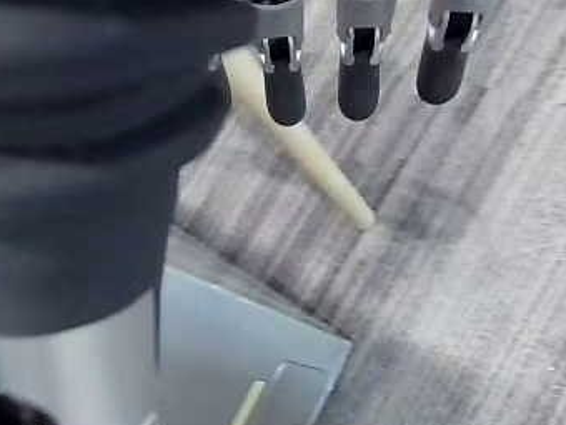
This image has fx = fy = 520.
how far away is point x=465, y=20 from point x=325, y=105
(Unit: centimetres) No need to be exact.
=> 49 centimetres
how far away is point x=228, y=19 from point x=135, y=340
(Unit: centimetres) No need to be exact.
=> 5 centimetres
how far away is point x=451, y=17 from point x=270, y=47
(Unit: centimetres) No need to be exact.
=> 5 centimetres
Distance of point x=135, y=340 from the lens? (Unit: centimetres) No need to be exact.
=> 7 centimetres
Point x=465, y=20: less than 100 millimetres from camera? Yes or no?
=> no
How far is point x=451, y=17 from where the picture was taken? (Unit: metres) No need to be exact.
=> 0.14 metres
